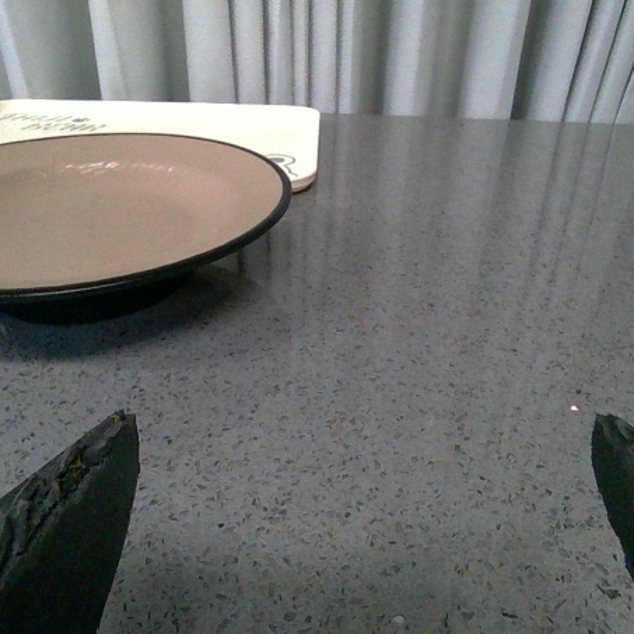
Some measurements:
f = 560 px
Q: Advance the TCP 20 centimeters along its approach direction: would it remain short of the plate at (80, 214)? Reply YES or NO.
A: YES
Q: Is the plate at (80, 214) sitting left or right of the fingertips?
A: Left
